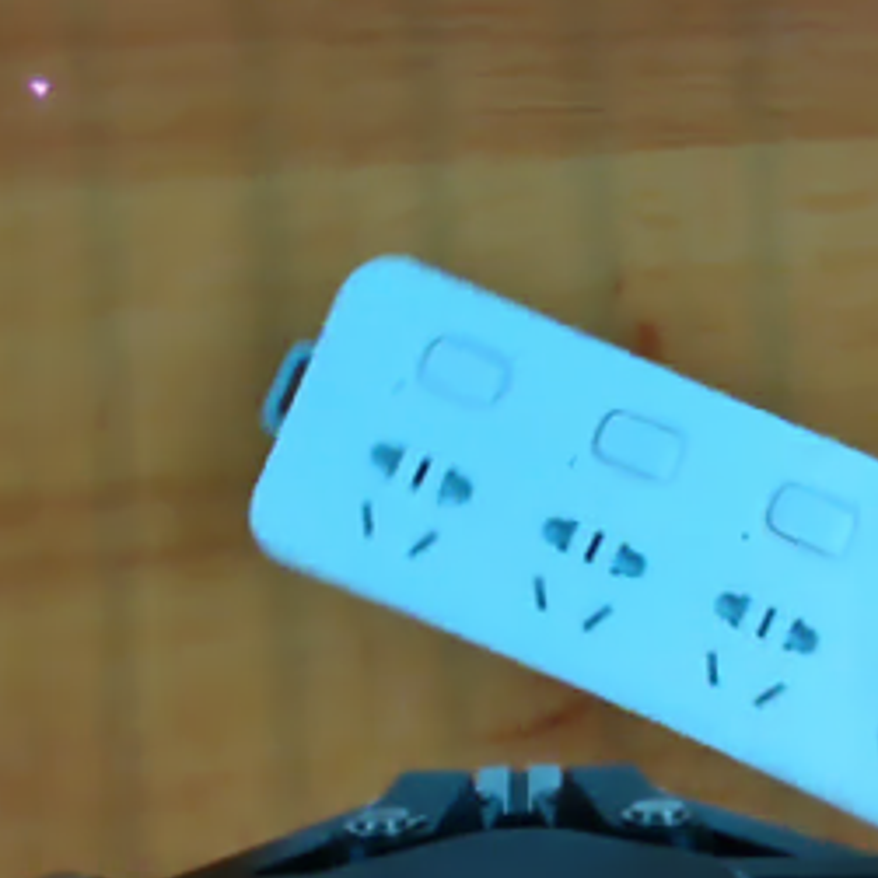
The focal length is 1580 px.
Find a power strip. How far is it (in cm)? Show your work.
Location: (732, 575)
Opposite edges: (654, 720), (782, 421)
Size in pixels = sqrt((782 - 654)^2 + (720 - 421)^2) = 325 px
True size ≈ 7.3 cm
Depth = focal length * true size / size in pixels = 1580 * 7.3 / 325 = 35.5 cm
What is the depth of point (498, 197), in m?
0.383
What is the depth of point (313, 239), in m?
0.383
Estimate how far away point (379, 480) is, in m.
0.353
